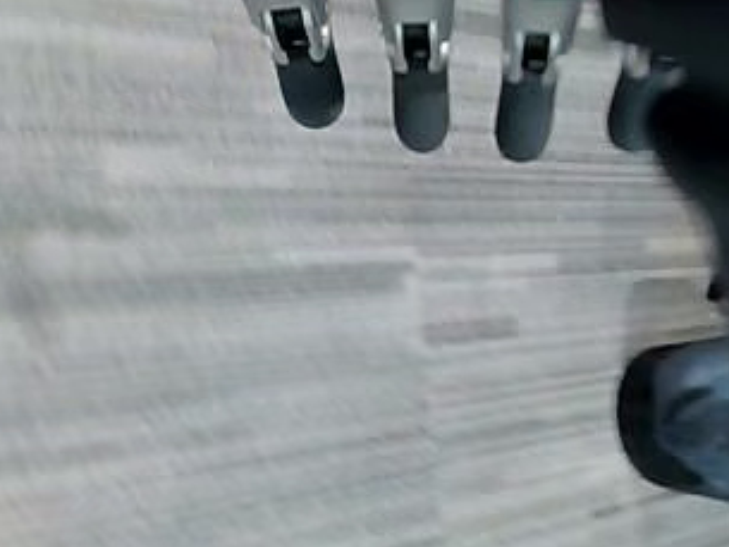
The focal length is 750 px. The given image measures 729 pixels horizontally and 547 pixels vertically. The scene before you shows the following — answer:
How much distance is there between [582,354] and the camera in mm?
810

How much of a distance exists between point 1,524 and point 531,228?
1.727 ft

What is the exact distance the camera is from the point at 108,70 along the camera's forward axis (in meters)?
0.666

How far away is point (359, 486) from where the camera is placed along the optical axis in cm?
70.3

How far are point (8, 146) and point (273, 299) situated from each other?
0.743 feet

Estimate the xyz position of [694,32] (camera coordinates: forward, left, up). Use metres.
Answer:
(0.056, -0.026, 0.020)

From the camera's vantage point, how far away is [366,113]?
74.6 cm

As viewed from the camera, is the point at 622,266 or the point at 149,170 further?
the point at 622,266

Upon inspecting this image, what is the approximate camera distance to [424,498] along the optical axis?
0.724 m

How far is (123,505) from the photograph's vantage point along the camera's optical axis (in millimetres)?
637

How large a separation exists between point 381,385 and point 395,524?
12.8cm

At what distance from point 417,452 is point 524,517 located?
0.469 ft

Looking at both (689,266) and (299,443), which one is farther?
(689,266)

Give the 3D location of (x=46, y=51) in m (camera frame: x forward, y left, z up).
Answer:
(0.652, 0.241, 0.175)

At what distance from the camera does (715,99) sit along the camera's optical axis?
59 millimetres

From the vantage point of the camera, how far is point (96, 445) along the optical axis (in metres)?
0.635

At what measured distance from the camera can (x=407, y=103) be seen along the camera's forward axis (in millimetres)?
204

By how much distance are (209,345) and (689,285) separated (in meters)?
0.575

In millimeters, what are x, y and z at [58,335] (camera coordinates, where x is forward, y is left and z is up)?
(634, 223, -46)

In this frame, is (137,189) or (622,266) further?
(622,266)

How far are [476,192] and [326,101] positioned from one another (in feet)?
1.977
